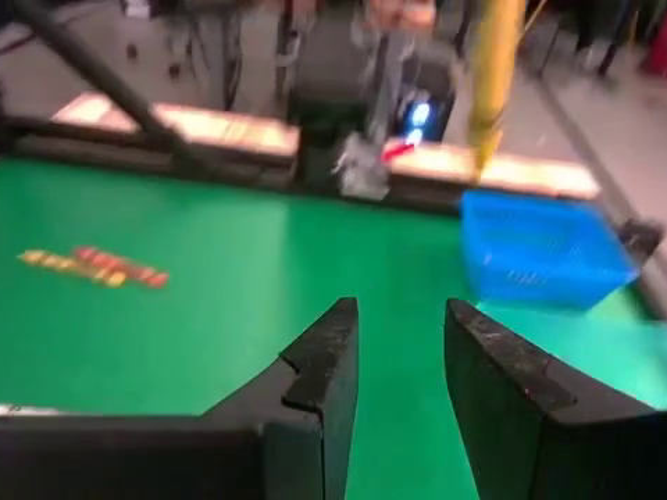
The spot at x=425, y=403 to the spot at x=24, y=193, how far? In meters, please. ~0.456 m
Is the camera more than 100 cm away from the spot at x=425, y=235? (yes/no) no
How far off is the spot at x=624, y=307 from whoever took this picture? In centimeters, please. Somewhere near 44.9 cm.
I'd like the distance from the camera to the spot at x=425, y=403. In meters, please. About 0.346 m.
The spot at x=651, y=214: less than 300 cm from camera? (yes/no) yes
